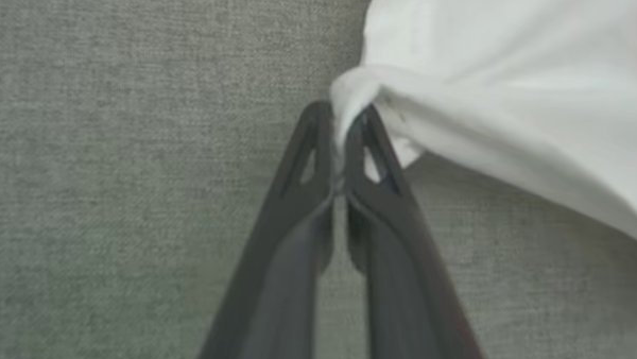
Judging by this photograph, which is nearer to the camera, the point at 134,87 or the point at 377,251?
the point at 377,251

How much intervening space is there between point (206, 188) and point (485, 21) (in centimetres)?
8.4

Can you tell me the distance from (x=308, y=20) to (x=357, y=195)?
69 mm

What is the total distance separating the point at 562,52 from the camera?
13.7 centimetres

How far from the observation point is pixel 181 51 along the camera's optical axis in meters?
0.123

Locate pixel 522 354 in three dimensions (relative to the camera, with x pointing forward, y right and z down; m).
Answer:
(0.144, 0.053, 0.045)

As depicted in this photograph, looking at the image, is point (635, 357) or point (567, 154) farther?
point (635, 357)

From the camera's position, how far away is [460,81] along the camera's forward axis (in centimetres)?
12.9

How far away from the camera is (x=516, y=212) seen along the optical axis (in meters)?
0.145

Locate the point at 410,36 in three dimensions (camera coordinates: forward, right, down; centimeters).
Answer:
(12.7, 2.3, -3.6)

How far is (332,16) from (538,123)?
0.060 metres

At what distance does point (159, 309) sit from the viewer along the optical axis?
120 mm

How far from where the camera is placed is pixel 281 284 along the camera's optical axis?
0.226ft

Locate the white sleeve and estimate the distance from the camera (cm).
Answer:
(523, 28), 13.5 cm

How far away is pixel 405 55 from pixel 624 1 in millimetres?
73

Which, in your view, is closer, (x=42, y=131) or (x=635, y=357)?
(x=42, y=131)

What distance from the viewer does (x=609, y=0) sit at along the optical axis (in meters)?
0.141

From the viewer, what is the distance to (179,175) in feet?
0.399
